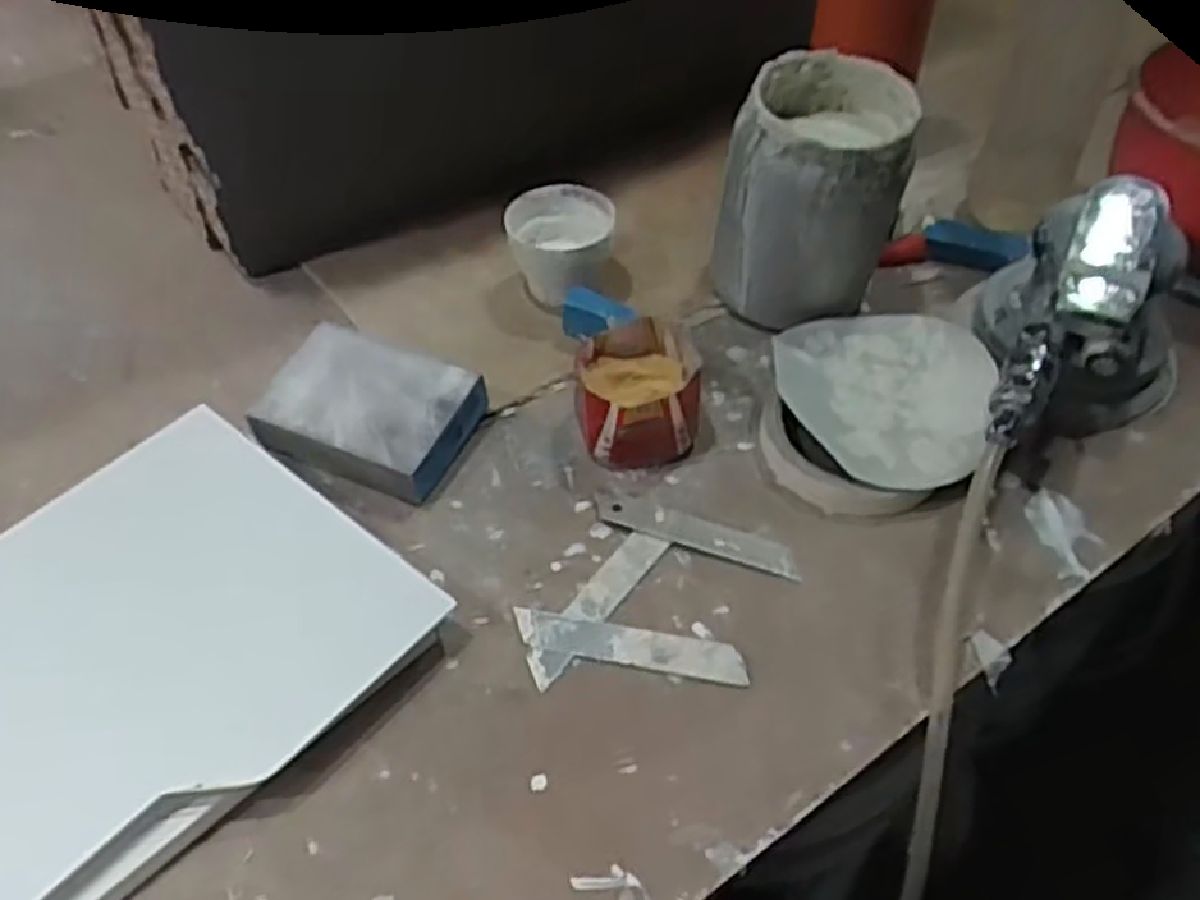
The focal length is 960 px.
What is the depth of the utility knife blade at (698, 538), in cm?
45.0
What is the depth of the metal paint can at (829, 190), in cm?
52.2
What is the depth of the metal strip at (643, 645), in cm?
41.3
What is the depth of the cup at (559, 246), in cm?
54.9
